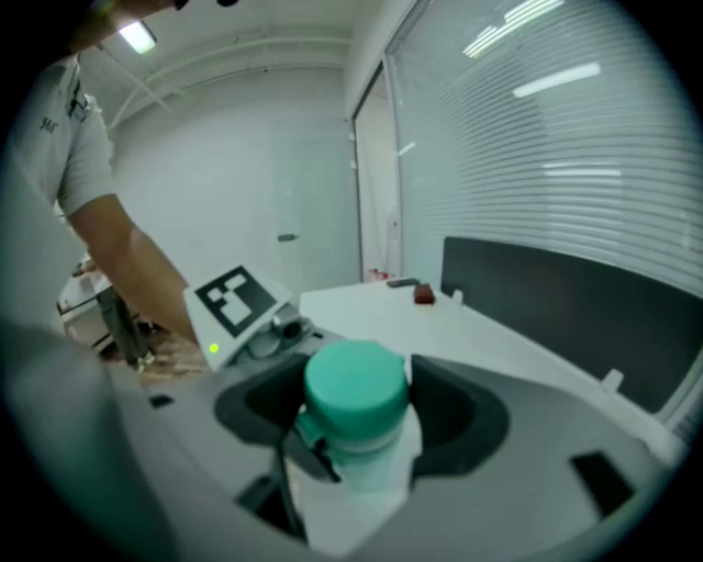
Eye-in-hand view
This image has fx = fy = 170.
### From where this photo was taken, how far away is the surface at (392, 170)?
2037 millimeters

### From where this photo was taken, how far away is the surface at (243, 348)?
119 millimeters

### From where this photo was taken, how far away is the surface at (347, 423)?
62 millimeters

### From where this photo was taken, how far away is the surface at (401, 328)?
481 millimeters

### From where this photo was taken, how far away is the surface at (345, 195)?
1721 millimeters

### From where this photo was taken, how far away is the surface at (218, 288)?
113 millimeters

